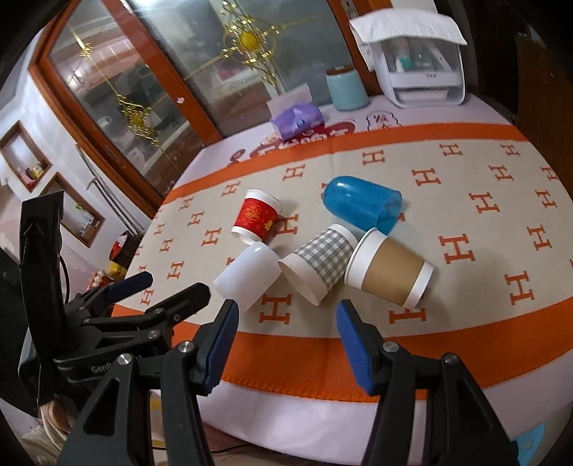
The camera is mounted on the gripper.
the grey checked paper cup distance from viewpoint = 9.2 inches.
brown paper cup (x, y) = (388, 274)
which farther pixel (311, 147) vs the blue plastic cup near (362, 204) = Pixel (311, 147).
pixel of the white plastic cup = (248, 277)
